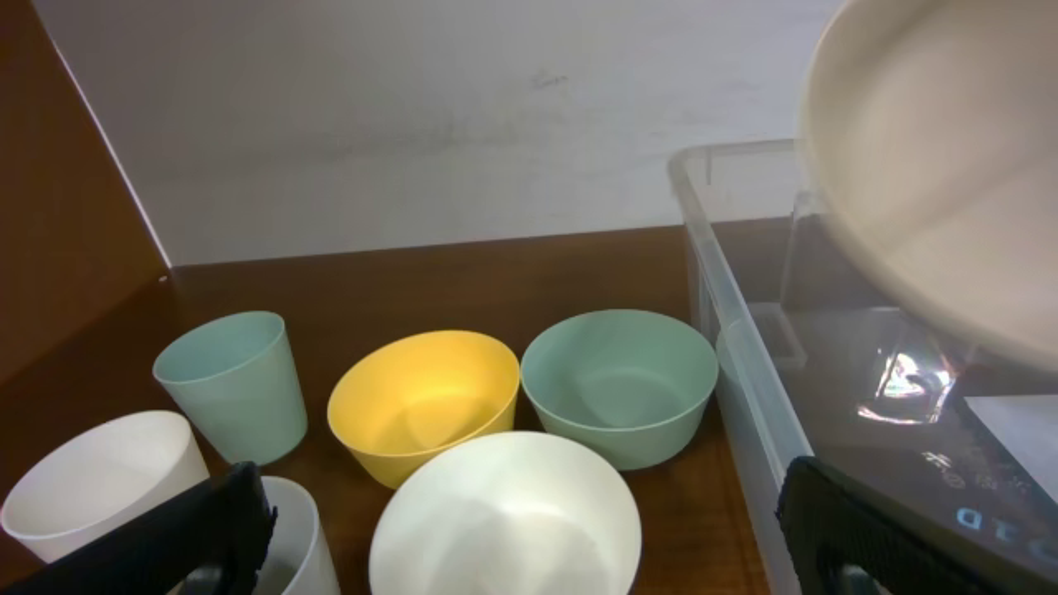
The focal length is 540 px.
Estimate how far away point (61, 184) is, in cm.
57.4
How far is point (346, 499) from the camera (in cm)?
32.0
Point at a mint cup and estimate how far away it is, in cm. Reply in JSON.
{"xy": [619, 366], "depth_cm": 38.8}
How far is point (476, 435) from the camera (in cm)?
29.1
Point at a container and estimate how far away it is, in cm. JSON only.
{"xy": [424, 395], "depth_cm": 38.8}
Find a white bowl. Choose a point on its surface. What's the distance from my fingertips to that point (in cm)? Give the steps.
Where the fingertips would meet: pixel (526, 488), depth ≈ 9.5 cm
White bowl: pixel (508, 521), depth ≈ 28.3 cm
Forward = object depth - fingertip depth = 28.3 - 9.5 = 18.8 cm
Right of the fingertips ≈ -1.1 cm
Down from the fingertips ≈ 8.4 cm
Straight-line distance = √(forward² + right² + down²) = √(18.8² + (-1.1)² + 8.4²) = 20.6 cm
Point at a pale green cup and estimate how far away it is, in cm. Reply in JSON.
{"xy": [233, 402], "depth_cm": 31.4}
